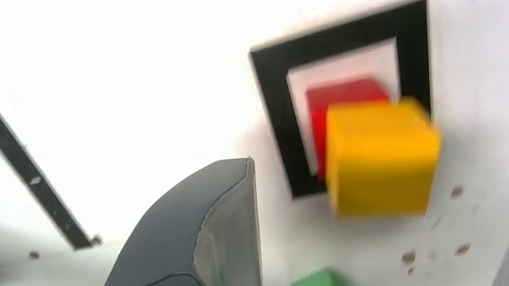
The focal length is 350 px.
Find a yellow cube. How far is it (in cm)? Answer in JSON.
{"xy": [381, 156], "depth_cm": 14.6}
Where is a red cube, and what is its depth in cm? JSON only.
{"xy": [345, 90], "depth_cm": 19.6}
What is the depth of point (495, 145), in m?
0.22
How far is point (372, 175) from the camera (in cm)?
15.1
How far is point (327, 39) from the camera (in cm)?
19.4
